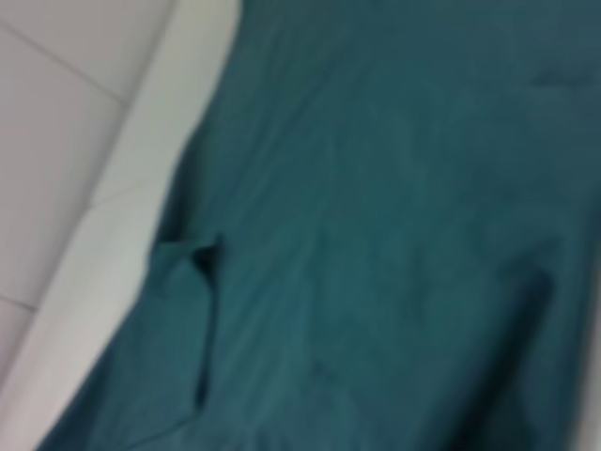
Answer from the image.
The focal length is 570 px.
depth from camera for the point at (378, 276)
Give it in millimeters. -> 346 mm.
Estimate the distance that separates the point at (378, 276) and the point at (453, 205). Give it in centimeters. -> 6.2 cm.
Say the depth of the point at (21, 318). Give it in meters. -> 0.883 m.
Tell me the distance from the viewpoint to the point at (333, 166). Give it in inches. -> 17.3 in.
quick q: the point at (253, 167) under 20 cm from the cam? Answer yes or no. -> No.
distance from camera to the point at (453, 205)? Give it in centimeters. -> 32.6 cm.
